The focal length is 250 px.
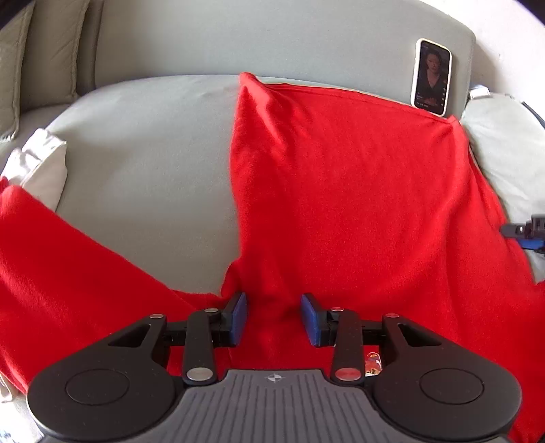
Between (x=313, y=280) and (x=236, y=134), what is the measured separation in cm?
18.6

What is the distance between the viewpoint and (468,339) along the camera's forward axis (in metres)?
0.147

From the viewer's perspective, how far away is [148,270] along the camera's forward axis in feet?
0.552

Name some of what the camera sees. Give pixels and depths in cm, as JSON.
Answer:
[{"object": "grey sofa", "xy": [146, 164], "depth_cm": 23.5}]

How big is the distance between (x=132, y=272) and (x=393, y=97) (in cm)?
51.4

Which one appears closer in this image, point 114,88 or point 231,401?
point 231,401

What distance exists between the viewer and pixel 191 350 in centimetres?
6.9

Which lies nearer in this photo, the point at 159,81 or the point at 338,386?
the point at 338,386

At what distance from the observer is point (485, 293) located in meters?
0.174

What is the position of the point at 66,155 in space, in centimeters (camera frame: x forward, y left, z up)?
(24.2, 28.5, 11.5)

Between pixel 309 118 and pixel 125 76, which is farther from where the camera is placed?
pixel 125 76

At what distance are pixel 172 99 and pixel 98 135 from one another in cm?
12.3

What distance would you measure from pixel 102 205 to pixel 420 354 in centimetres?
26.2

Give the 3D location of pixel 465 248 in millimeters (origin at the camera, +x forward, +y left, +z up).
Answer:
(203, -190, -9)

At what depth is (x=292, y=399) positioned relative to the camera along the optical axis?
5.2 centimetres

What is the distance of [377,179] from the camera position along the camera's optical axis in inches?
9.80

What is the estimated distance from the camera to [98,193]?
0.209 meters

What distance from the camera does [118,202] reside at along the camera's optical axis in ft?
0.670
